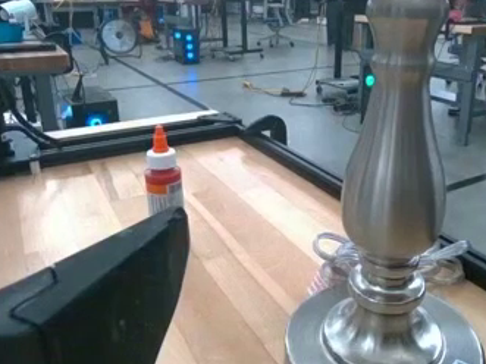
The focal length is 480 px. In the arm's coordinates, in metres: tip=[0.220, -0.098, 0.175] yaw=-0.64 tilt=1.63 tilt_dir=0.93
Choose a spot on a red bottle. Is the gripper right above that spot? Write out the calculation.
Red bottle: pixel (163, 170)
Where the gripper would land: below the picture
Offset right in the picture: about -0.147 m
Offset up in the picture: about 0.333 m
Picture right, in the arm's axes = (cos(yaw), sin(yaw)) = (cos(-0.64), sin(-0.64)) = (0.802, -0.597)
Picture up, in the arm's axes = (-sin(yaw), cos(yaw)) = (0.597, 0.802)
Move = offset right * picture right + offset up * picture up = -0.147 * (0.802, -0.597) + 0.333 * (0.597, 0.802) = (0.081, 0.355) m
New position = tip + move = (0.220, -0.098) + (0.081, 0.355) = (0.301, 0.257) m
Length of the move = sqrt(0.081^2 + 0.355^2) = 0.364 m
Lined up (within 0.02 m)? 0.364 >= 0.02, so no
